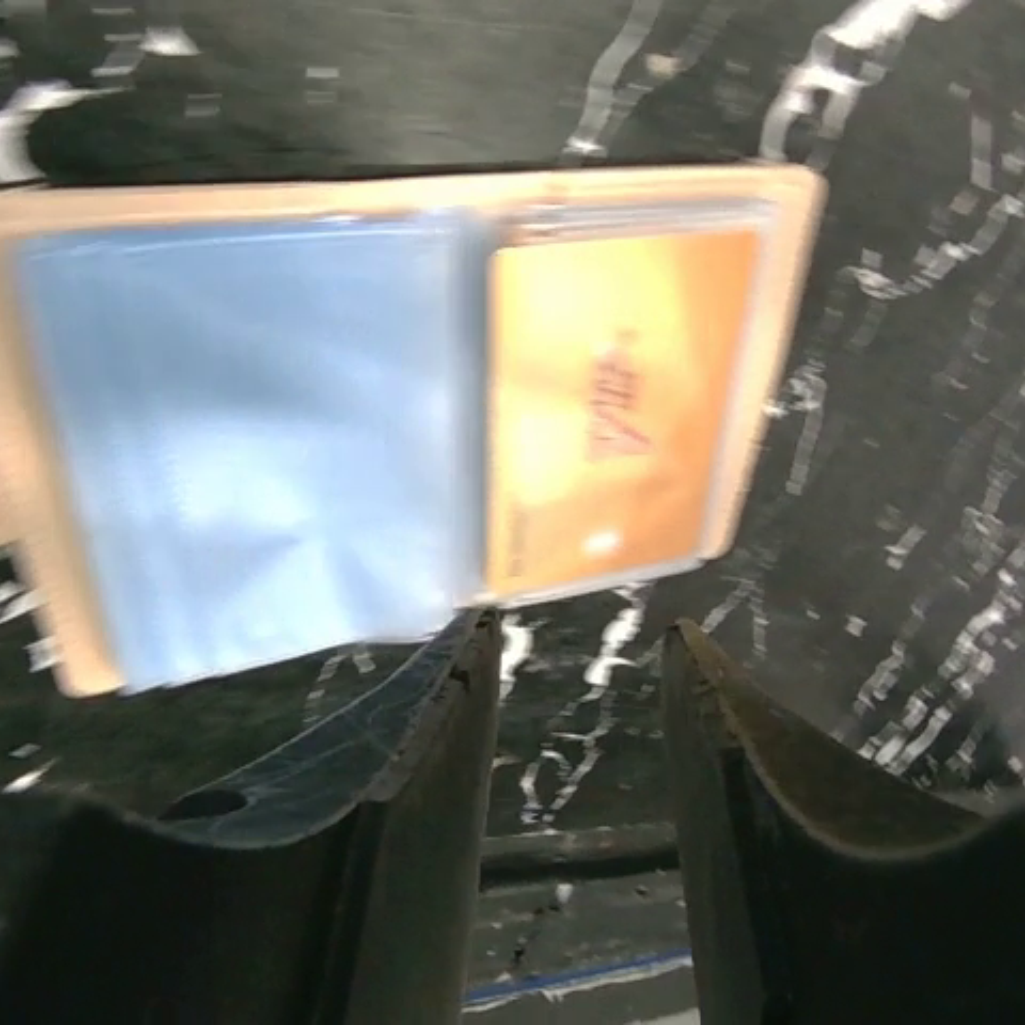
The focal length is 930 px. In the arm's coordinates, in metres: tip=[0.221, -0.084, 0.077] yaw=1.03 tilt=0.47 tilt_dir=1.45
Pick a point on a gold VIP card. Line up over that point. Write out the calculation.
Gold VIP card: at (622, 308)
Where the gripper would land: (464, 450)
Offset right in the image: about 0.035 m
Offset up in the image: about 0.026 m
Image right, in the arm's axes = (cos(yaw), sin(yaw)) = (cos(1.03), sin(1.03)) = (0.515, 0.857)
Image up, in the arm's axes = (-sin(yaw), cos(yaw)) = (-0.857, 0.515)
Move = offset right * image right + offset up * image up = 0.035 * (0.515, 0.857) + 0.026 * (-0.857, 0.515) = (-0.004, 0.043) m
Target = tip + move = (0.221, -0.084) + (-0.004, 0.043) = (0.217, -0.041) m
Length of the move = sqrt((-0.004)^2 + 0.043^2) = 0.043 m
Lined up before moving (within 0.02 m)? 0.043 >= 0.02, so no
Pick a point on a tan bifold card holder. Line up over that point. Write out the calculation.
Tan bifold card holder: at (357, 406)
Where the gripper would land: (464, 450)
Offset right in the image: about -0.019 m
Offset up in the image: about 0.014 m
Image right, in the arm's axes = (cos(yaw), sin(yaw)) = (cos(1.03), sin(1.03)) = (0.515, 0.857)
Image up, in the arm's axes = (-sin(yaw), cos(yaw)) = (-0.857, 0.515)
Move = offset right * image right + offset up * image up = -0.019 * (0.515, 0.857) + 0.014 * (-0.857, 0.515) = (-0.022, -0.009) m
Target = tip + move = (0.221, -0.084) + (-0.022, -0.009) = (0.199, -0.093) m
Length of the move = sqrt((-0.022)^2 + (-0.009)^2) = 0.024 m
Lined up before moving (within 0.02 m)? 0.024 >= 0.02, so no
